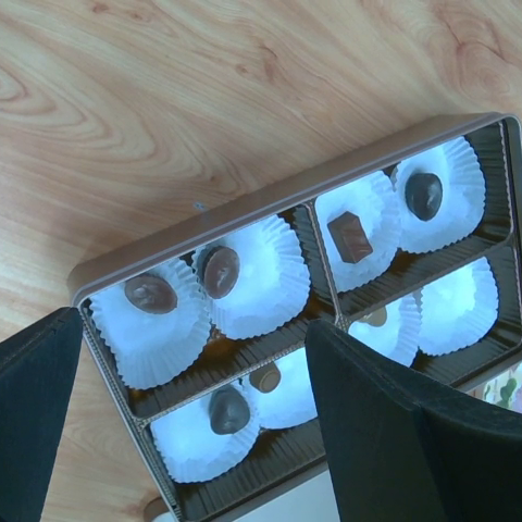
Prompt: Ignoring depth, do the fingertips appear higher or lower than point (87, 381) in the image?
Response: higher

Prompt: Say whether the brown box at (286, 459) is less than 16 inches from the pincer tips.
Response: yep

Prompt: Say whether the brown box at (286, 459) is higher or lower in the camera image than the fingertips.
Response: lower

